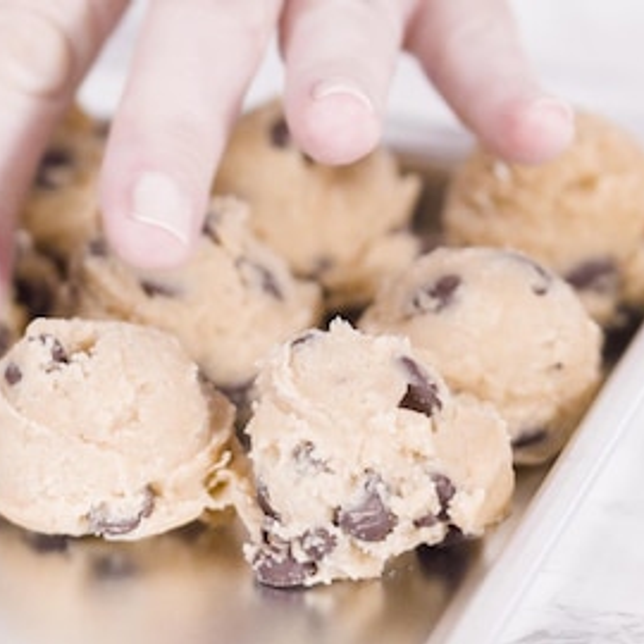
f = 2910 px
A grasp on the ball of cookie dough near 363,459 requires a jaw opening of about 4cm.
